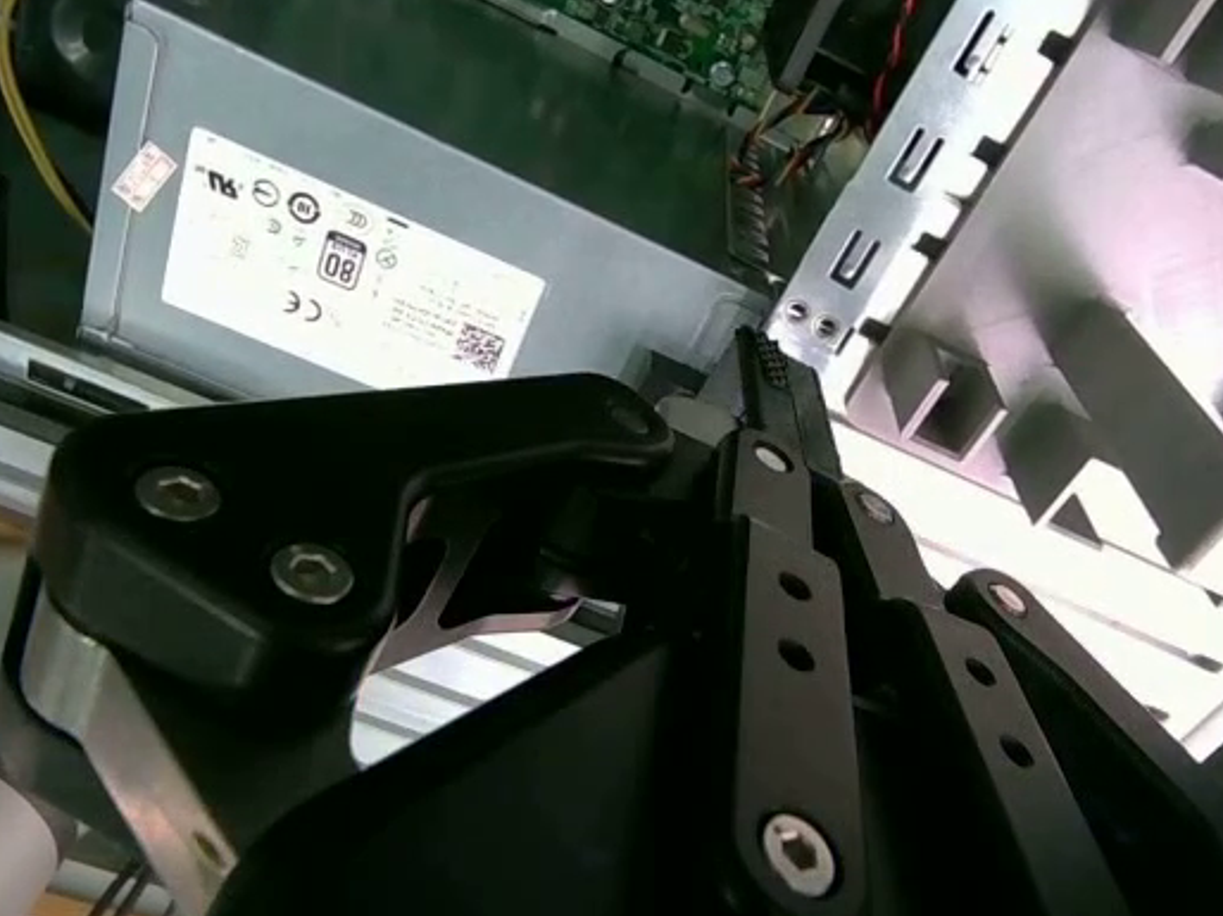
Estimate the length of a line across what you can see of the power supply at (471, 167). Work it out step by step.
Real size ≈ 16.6 cm
Opposite edges: (107, 186), (727, 154)
Apparent size = √((727 − 107)² + (186 − 154)²) = 621 px
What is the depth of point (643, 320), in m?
0.21
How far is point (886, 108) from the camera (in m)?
0.18
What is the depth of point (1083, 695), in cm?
10.6
